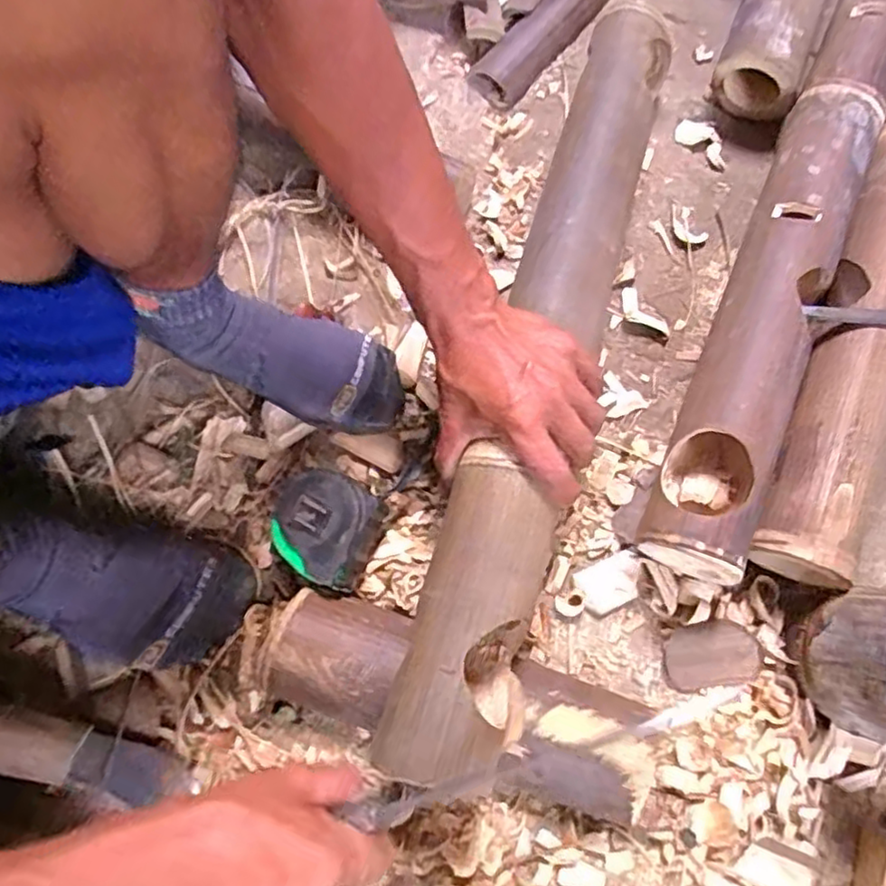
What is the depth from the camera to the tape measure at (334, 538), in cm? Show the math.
Edge pixels: (348, 477), (298, 578)
Physical size across the view ~ 8.7 cm
Apparent size = sqrt((348 - 298)**2 + (578 - 477)**2) = 113 px
Focal length ~ 660 px
Distance = focal length * physical size / apparent size = 660 * 8.7 / 113 = 50.8 cm
